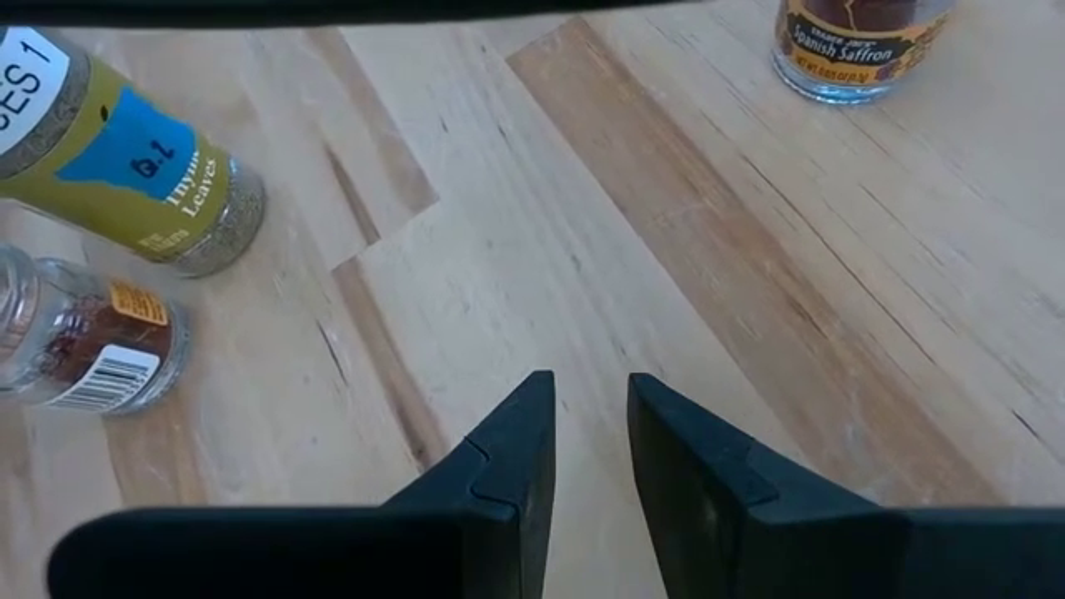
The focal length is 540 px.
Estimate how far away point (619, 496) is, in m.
0.137
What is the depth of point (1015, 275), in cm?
13.3
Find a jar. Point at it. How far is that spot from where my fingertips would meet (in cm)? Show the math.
Where the fingertips would meet: pixel (594, 394), depth: about 10.9 cm
Jar: pixel (94, 335), depth: about 14.9 cm
Ahead = object depth - fingertip depth = 14.9 - 10.9 = 4.0 cm
Right of the fingertips: about -13.6 cm
Down from the fingertips: about -0.9 cm
Straight-line distance = sqrt(ahead^2 + right^2 + down^2) = sqrt(4.0^2 + (-13.6)^2 + (-0.9)^2) = 14.2 cm
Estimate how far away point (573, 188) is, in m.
0.167
